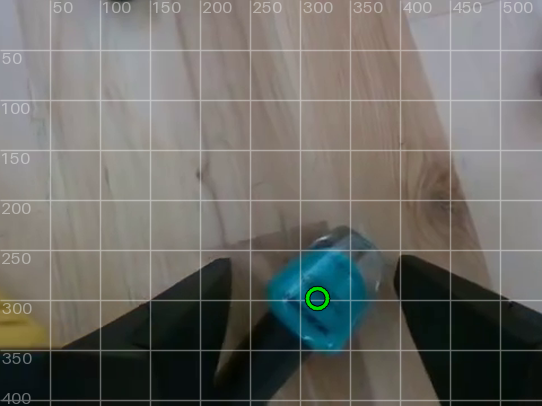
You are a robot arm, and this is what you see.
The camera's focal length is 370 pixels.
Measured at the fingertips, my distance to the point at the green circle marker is 18 millimeters.
